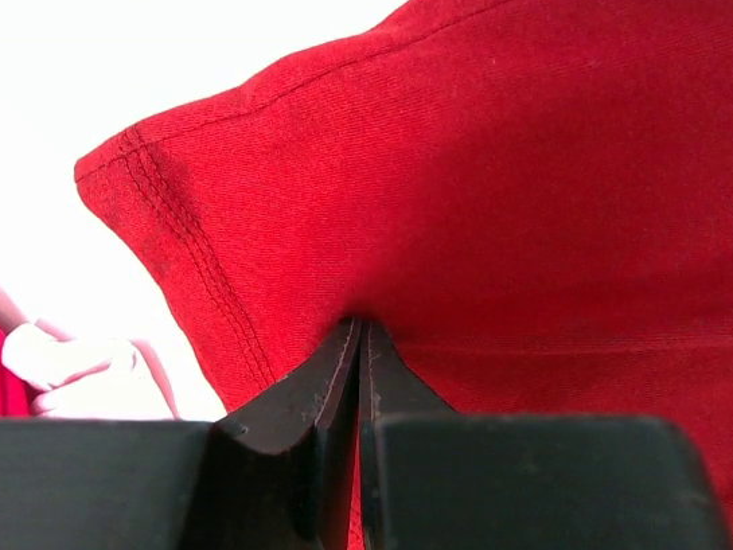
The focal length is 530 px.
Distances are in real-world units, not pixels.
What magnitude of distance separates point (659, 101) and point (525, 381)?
0.078 meters

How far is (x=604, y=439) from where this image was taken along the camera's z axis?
0.034m

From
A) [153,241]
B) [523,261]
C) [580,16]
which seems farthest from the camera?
[153,241]

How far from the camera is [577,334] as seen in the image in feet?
0.458

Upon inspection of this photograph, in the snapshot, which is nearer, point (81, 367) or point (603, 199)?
point (603, 199)

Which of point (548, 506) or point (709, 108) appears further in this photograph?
point (709, 108)

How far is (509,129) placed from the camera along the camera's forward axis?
11.9 cm

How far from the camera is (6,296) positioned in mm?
200

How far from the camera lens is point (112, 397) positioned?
178 mm

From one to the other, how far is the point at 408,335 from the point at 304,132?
6.1 centimetres

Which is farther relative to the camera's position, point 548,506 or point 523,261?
point 523,261

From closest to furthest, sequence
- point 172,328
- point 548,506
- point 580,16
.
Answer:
point 548,506, point 580,16, point 172,328

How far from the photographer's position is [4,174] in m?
0.178

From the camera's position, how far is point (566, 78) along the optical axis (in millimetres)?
113

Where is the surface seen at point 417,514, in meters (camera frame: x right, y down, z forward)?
(0.003, 0.014, 0.032)

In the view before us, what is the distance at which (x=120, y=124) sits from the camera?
154 mm

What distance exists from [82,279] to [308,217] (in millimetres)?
95

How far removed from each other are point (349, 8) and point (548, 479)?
0.115 meters

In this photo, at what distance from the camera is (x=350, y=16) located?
120mm

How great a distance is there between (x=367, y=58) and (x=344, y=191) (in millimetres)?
32

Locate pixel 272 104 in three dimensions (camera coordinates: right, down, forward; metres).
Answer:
(-0.023, -0.042, 0.129)

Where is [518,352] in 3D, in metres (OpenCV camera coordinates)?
(0.042, 0.021, 0.143)

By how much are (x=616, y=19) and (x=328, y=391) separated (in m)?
0.095
